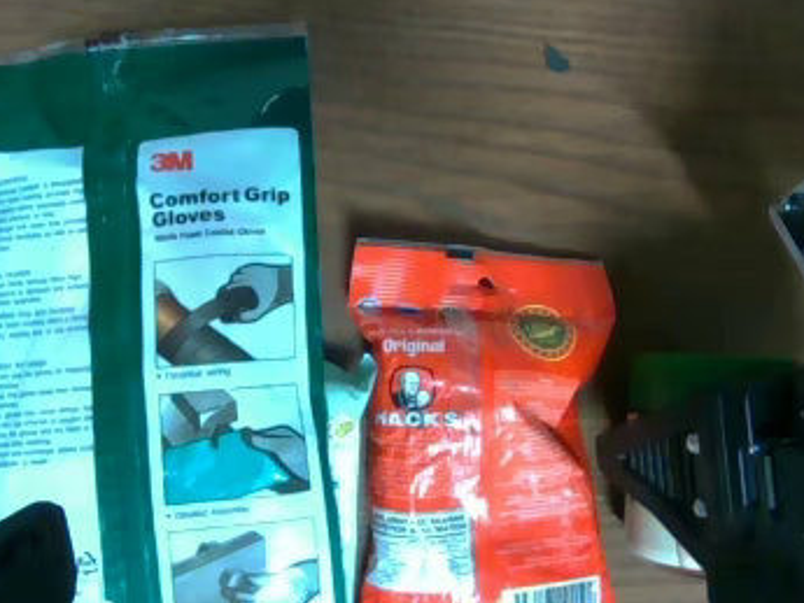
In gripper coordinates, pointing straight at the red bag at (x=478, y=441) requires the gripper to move down.
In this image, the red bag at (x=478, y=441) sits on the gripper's right.
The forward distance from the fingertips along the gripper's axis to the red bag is 0.16 meters.
